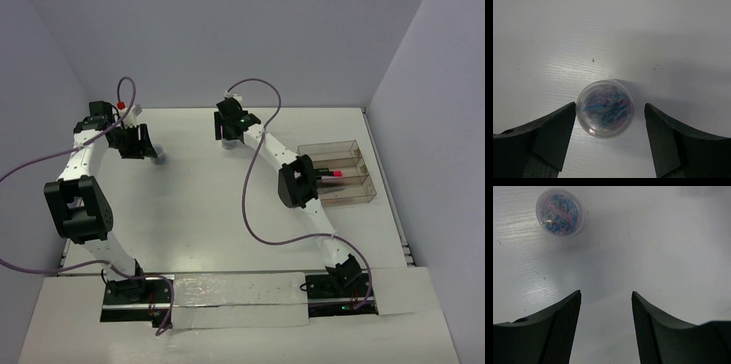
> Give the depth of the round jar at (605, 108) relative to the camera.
Roughly 13.6 centimeters
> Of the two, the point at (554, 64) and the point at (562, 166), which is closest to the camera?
The point at (562, 166)
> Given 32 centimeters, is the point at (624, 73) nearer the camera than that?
Yes
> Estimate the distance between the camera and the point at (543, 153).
Roughly 8.6 centimeters
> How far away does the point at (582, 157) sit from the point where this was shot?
Roughly 20.3 centimeters
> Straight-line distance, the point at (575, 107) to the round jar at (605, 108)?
Roughly 3.4 centimeters
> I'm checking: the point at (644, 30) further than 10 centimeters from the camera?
Yes
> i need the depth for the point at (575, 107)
Roughly 14.9 centimeters
